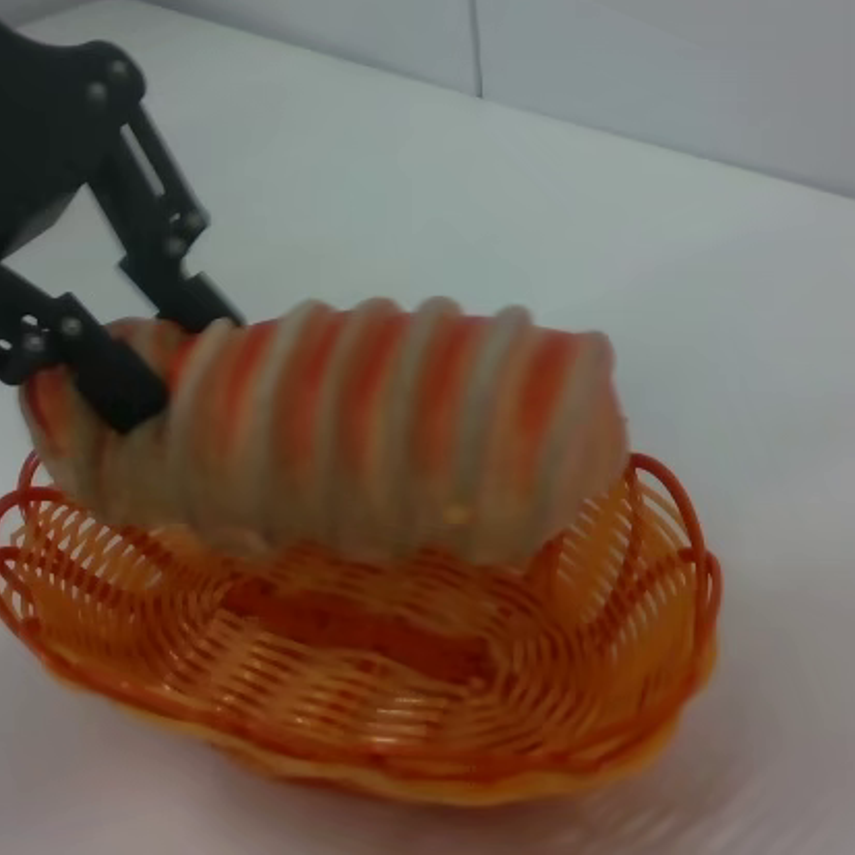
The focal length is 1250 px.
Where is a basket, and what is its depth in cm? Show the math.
Position in the image: (431, 677)
Edge pixels: (13, 630), (713, 630)
Span in the image = 713 - 13 = 700 px
Real span ≈ 16.3 cm
Depth = focal length × real span / span in the image = 1250 × 16.3 / 700 = 29.1 cm
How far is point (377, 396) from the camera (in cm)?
28.0
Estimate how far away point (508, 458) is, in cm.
27.5
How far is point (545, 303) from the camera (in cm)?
48.4
